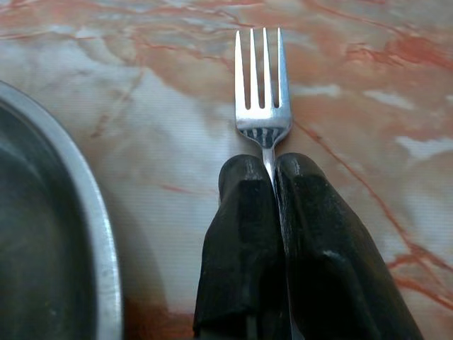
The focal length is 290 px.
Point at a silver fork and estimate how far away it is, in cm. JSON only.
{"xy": [266, 124], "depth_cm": 13.0}
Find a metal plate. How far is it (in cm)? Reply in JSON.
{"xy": [60, 292], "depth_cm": 8.8}
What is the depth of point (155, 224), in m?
0.105
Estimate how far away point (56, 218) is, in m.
0.096
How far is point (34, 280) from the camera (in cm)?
9.1
